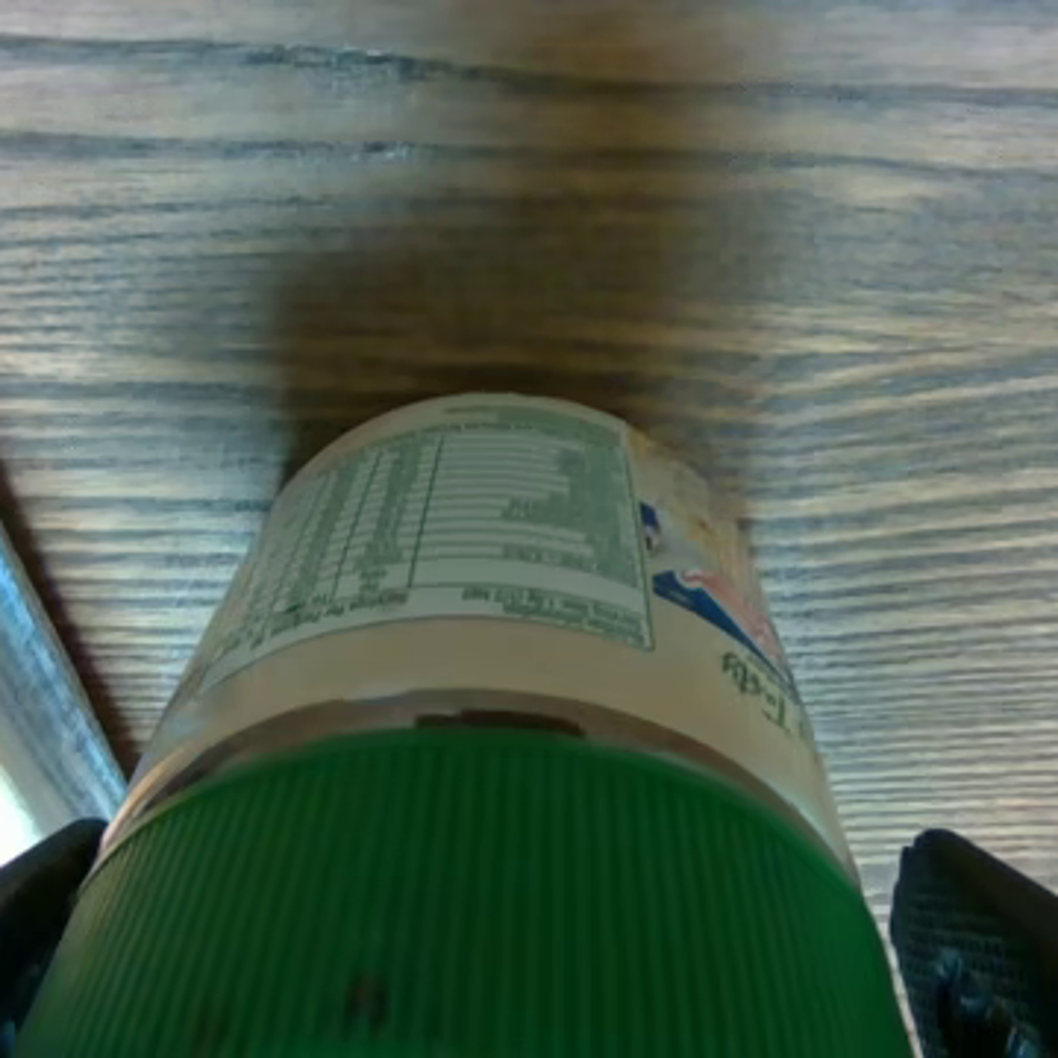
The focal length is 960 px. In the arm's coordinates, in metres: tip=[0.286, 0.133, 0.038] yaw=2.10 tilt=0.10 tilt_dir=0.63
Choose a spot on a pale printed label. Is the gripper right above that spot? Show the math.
Pale printed label: pixel (471, 559)
Going straight down, the gripper lands at: (521, 609)
Offset right in the picture ≈ -0.004 m
Offset up in the picture ≈ 0.033 m
Picture right, in the arm's axes = (cos(yaw), sin(yaw)) = (cos(2.10), sin(2.10)) = (-0.505, 0.863)
Picture up, in the arm's axes = (-sin(yaw), cos(yaw)) = (-0.863, -0.505)
Move = offset right × picture right + offset up × picture up = -0.004 × (-0.505, 0.863) + 0.033 × (-0.863, -0.505) = (-0.026, -0.020) m
Goal = tip + move = (0.286, 0.133) + (-0.026, -0.020) = (0.260, 0.113) m
Distance to move = √((-0.026)² + (-0.020)²) = 0.033 m
Lined up (within 0.02 m)? 0.033 ≥ 0.02, so no
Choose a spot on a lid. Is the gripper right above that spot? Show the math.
Lid: pixel (471, 912)
Going straight down, the gripper lands at: (521, 609)
Offset right in the picture ≈ -0.003 m
Offset up in the picture ≈ 0.029 m (as if seen from straight overhead; perspective puts the point's pixel below the landing spot)
Picture right, in the arm's axes = (cos(yaw), sin(yaw)) = (cos(2.10), sin(2.10)) = (-0.505, 0.863)
Picture up, in the arm's axes = (-sin(yaw), cos(yaw)) = (-0.863, -0.505)
Move = offset right × picture right + offset up × picture up = -0.003 × (-0.505, 0.863) + 0.029 × (-0.863, -0.505) = (-0.024, -0.017) m
Goal = tip + move = (0.286, 0.133) + (-0.024, -0.017) = (0.262, 0.116) m
Distance to move = √((-0.024)² + (-0.017)²) = 0.029 m
Lined up (within 0.02 m)? 0.029 ≥ 0.02, so no
